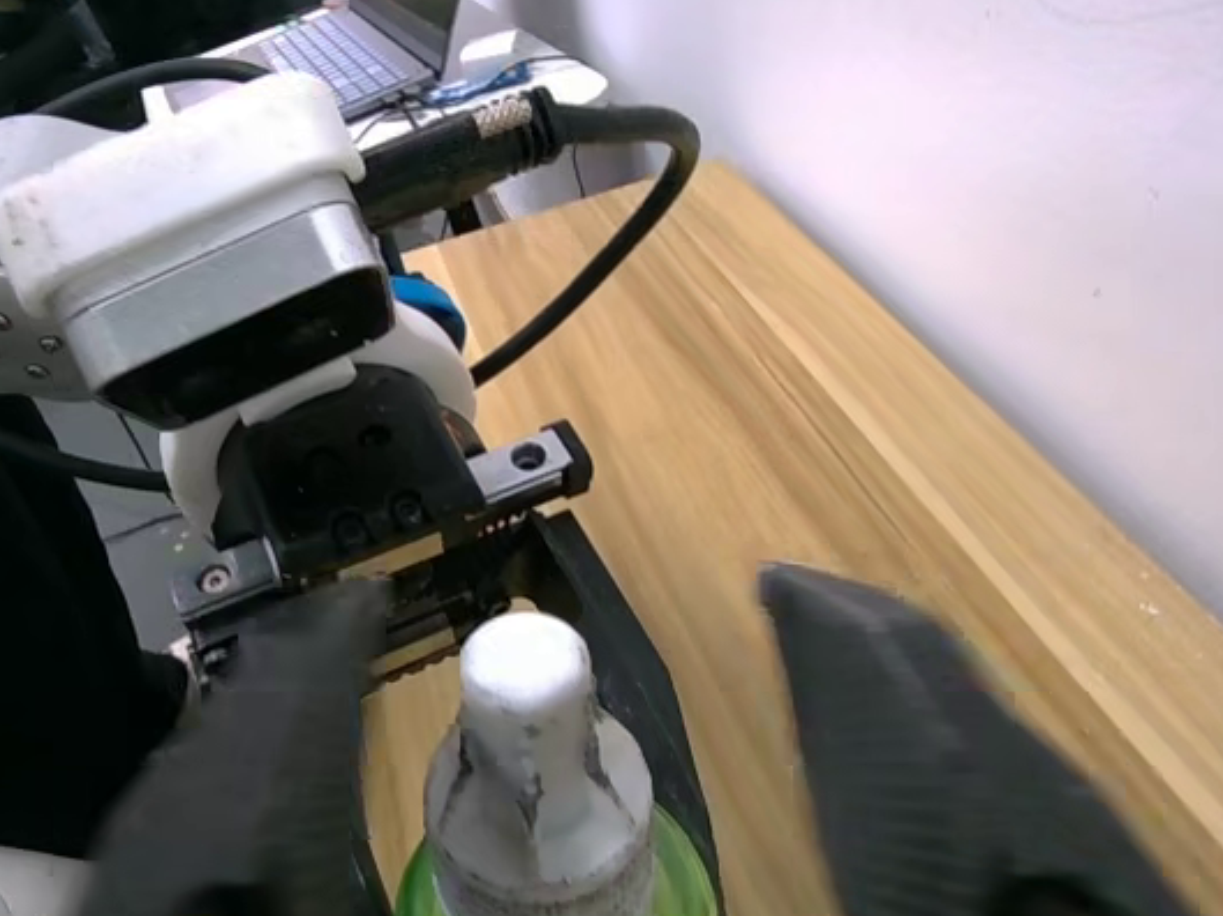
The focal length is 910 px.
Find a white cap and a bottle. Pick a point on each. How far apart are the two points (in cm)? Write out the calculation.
White cap: pixel (539, 782), depth ≈ 9.3 cm
Bottle: pixel (556, 912), depth ≈ 9.8 cm
Offset in the image plane ≈ 1.6 cm
Depth offset = 9.8 - 9.3 = 0.5 cm
Straight-line distance = √(offset in the image plane² + depth offset²) = √(1.6² + 0.5²) = 1.7 cm
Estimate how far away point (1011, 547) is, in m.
0.322
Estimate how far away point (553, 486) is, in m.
0.158
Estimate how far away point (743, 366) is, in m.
0.427
